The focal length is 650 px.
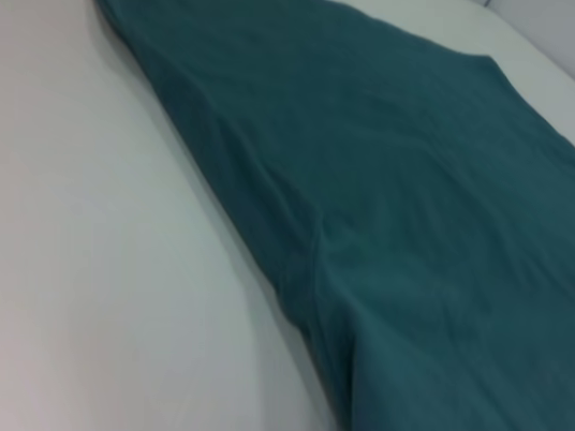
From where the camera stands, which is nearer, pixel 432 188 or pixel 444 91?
pixel 432 188

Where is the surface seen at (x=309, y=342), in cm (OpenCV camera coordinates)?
(0.9, 5.3, 27.5)

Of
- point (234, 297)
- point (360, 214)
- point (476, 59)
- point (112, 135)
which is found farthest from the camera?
point (476, 59)

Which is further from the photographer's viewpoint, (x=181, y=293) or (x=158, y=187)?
(x=158, y=187)

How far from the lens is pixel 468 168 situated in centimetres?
51.5

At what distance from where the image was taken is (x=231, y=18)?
0.525 meters

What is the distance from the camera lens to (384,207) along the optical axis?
394 millimetres

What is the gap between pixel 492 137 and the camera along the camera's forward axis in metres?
0.609

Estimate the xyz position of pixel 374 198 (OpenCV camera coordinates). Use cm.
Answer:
(5.3, -1.0, 39.7)

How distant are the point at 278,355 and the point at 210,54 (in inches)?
10.25

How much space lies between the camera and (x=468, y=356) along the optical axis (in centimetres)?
31.5

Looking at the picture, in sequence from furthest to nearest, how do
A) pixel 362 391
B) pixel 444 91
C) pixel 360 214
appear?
1. pixel 444 91
2. pixel 360 214
3. pixel 362 391

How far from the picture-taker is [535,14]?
1.138 metres

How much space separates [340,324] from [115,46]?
0.239m

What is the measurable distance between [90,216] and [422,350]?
0.515ft

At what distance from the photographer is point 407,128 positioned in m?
0.524

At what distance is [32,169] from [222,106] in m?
0.149

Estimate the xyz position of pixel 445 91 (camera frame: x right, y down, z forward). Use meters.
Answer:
(0.158, -0.124, 0.658)

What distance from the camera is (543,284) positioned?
1.366ft

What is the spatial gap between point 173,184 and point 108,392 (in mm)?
127

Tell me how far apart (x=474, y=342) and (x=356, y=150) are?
16.4 centimetres

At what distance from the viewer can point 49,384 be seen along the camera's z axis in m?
0.205

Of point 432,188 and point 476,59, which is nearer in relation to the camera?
point 432,188
